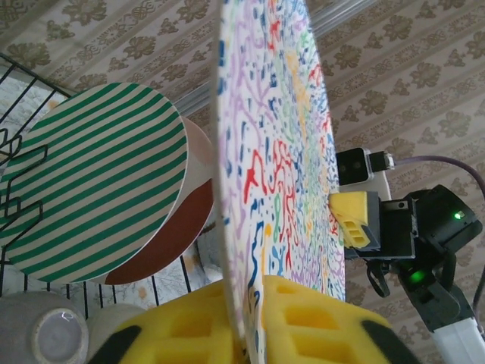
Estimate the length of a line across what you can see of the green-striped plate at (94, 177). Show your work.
True size ≈ 24.6 cm
Edge pixels: (21, 270), (163, 96)
Apparent size = √((163 − 21)² + (270 − 96)²) = 225 px
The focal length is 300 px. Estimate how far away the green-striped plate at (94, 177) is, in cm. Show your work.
Distance = focal length × true size ÷ apparent size = 300 × 24.6 ÷ 225 = 32.8 cm
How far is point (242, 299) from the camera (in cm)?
7.1
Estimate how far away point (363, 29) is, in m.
0.77
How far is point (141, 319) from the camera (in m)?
0.07
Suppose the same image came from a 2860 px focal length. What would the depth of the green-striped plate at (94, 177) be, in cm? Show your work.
Distance = focal length × true size ÷ apparent size = 2860 × 24.6 ÷ 225 = 312.7 cm
